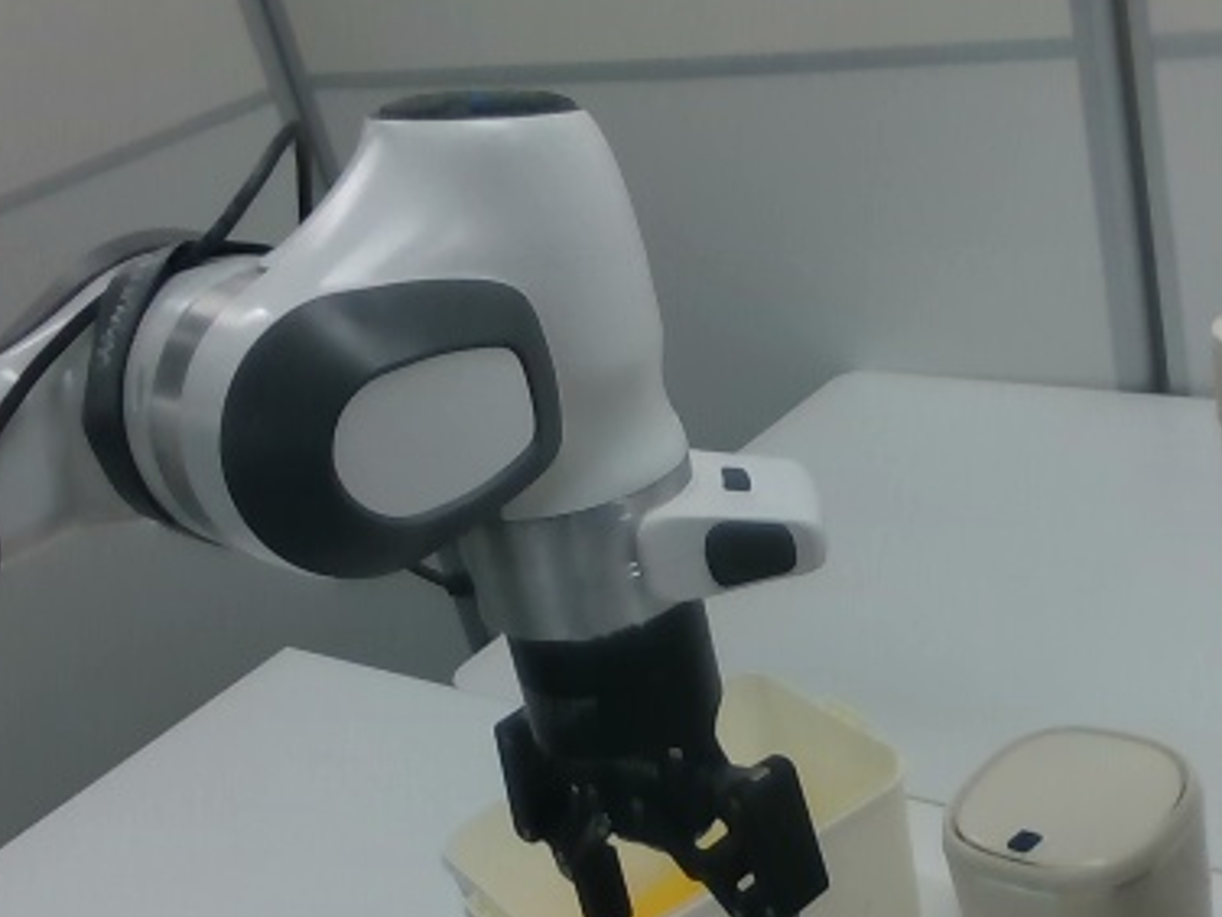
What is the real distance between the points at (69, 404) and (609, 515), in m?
0.18
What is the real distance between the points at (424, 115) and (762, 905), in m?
0.30
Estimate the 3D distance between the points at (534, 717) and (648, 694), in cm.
4.9
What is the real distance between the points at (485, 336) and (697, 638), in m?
0.16
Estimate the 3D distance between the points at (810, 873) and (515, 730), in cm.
13.9
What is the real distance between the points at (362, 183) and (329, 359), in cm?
7.1
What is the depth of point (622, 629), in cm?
70.6
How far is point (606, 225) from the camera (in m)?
0.64
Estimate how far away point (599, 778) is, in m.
0.76
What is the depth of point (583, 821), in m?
0.78
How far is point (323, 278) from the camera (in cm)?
59.5
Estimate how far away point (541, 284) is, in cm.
63.1
